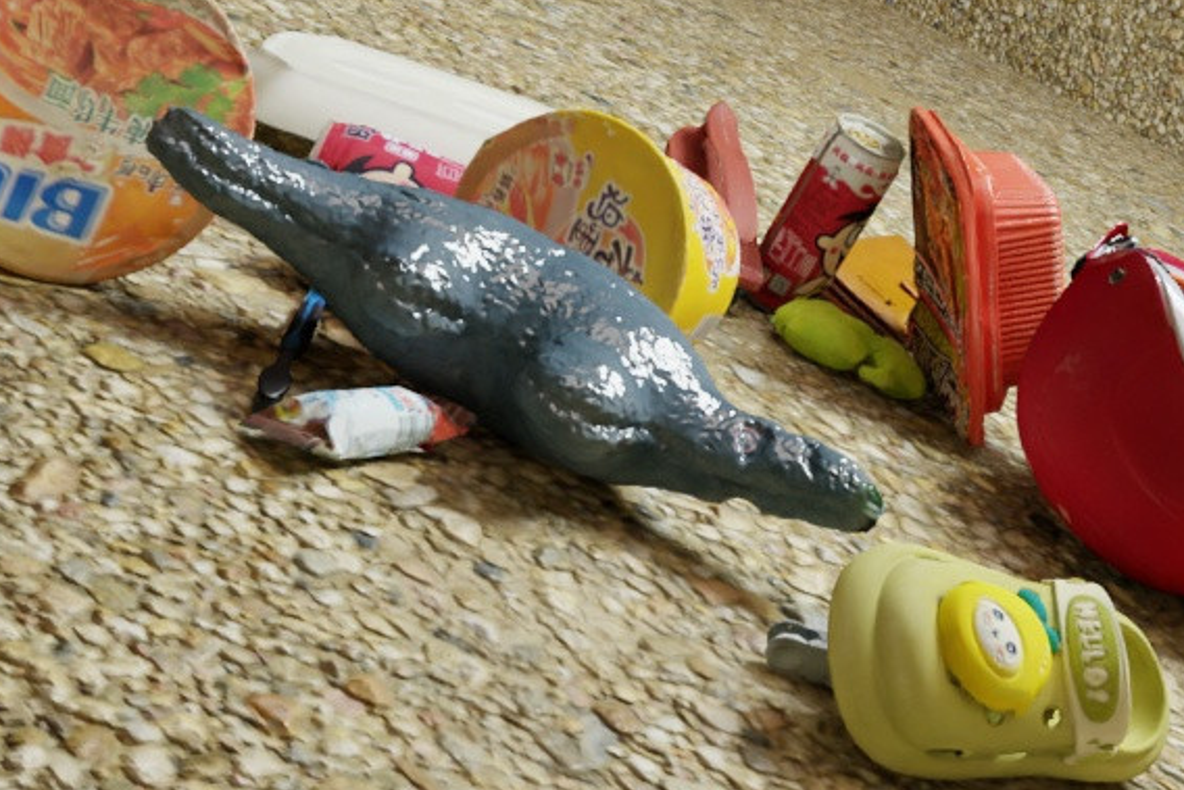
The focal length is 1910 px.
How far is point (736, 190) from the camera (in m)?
1.210
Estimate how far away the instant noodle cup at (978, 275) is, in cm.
117.2
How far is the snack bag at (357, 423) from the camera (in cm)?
80.6
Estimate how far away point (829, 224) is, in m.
1.211
